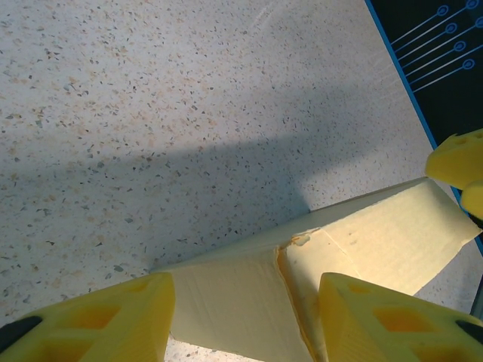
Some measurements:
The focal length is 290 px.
In a straight line, how far is the paper box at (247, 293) from the fingertips?
1 cm.
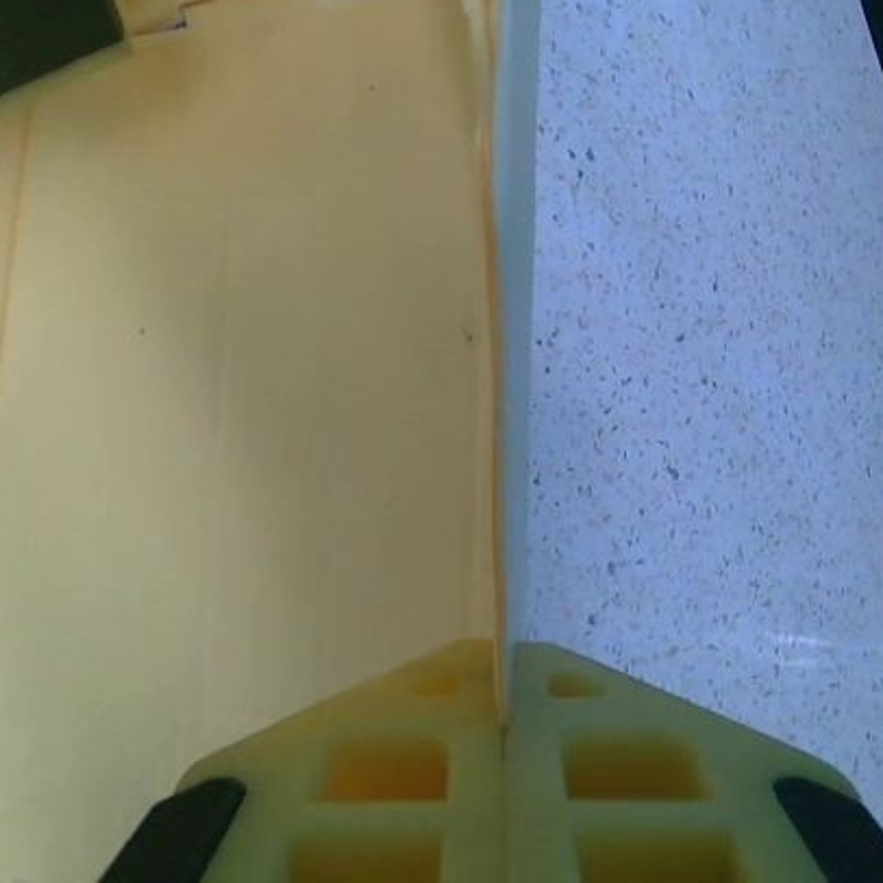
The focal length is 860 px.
In a straight line, how far is the paper box at (164, 355) from the fingertips?
A) 16 cm
B) 9 cm
B
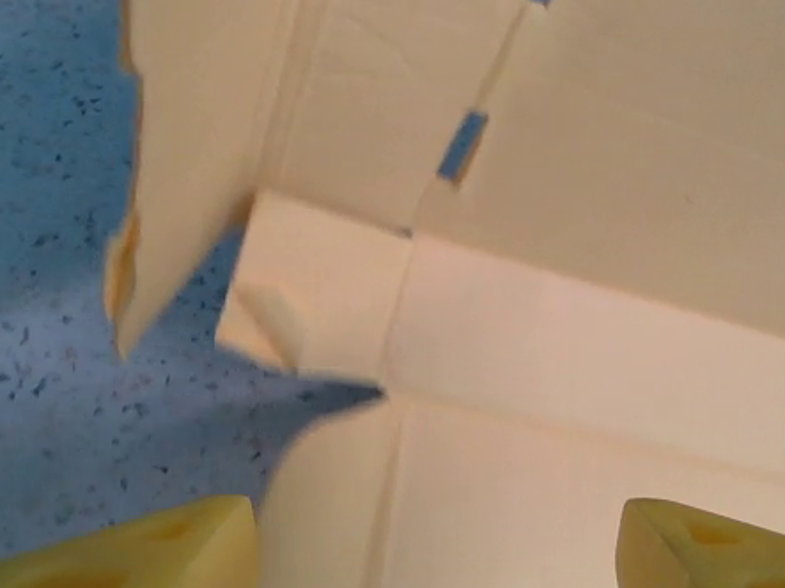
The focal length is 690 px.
In a straight line, how far is the paper box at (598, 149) from the fingertips?
A) 9 cm
B) 5 cm
A
